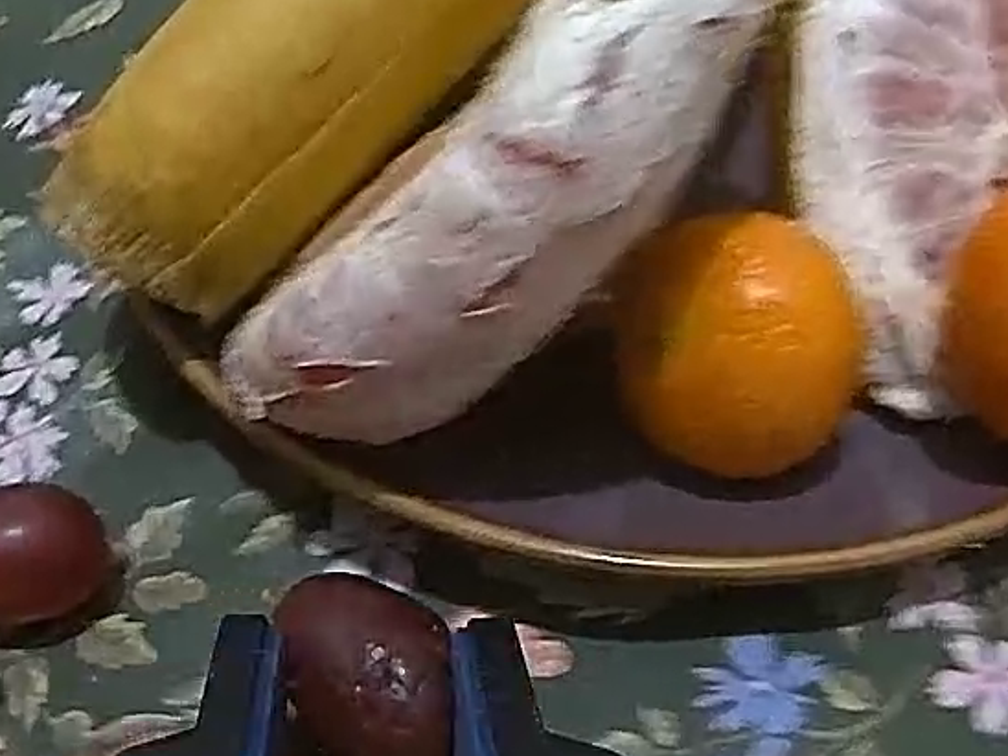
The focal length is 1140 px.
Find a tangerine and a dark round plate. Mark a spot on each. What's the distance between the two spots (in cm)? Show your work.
Tangerine: at (738, 352), depth: about 13.1 cm
Dark round plate: at (545, 477), depth: about 14.6 cm
Offset in the image plane: about 2.6 cm
Depth offset = 14.6 - 13.1 = 1.5 cm
Total distance = sqrt(offset in the image plane^2 + depth offset^2) = sqrt(2.6^2 + 1.5^2) = 3.0 cm
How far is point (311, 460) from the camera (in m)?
0.145
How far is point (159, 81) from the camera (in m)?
0.147
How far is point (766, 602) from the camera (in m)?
0.137
